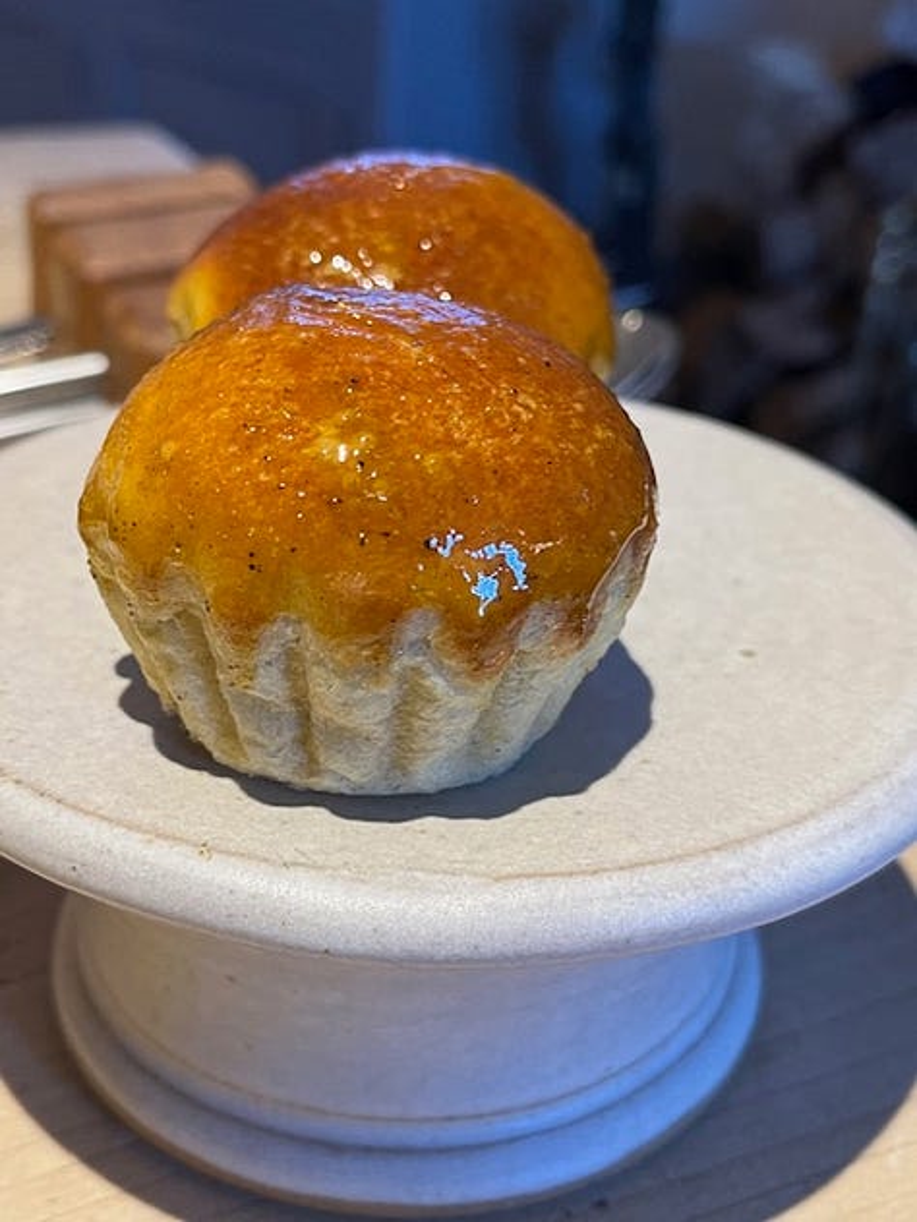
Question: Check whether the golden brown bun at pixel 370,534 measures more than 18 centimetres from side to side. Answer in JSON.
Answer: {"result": false}

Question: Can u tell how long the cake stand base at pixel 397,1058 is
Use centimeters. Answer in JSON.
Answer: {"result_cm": 9.2}

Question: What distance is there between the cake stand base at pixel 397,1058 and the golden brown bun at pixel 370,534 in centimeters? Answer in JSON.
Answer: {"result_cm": 7.7}

